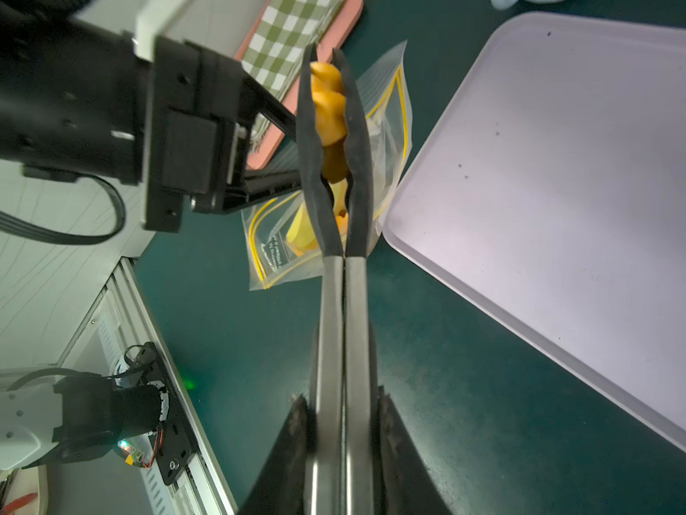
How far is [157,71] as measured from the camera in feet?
0.326

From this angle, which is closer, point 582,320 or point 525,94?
point 582,320

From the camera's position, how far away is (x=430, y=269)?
306 millimetres

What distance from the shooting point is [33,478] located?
21.19 inches

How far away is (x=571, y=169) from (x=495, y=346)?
167 mm

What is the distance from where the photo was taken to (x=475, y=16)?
34.9 centimetres

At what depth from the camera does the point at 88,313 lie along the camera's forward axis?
0.623 m

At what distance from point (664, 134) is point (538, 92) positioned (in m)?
0.107

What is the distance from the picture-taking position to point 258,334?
1.305 ft

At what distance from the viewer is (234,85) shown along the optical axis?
0.369ft

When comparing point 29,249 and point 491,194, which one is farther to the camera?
point 29,249

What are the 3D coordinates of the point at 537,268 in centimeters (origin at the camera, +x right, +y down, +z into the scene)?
(17.6, 1.0, 26.3)

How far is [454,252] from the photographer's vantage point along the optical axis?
0.299 metres

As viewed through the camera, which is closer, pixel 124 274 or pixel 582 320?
pixel 582 320

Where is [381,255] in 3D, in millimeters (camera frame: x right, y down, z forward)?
(45, -3, 339)

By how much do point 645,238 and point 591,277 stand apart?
4.7cm

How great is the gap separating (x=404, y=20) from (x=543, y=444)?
483 mm
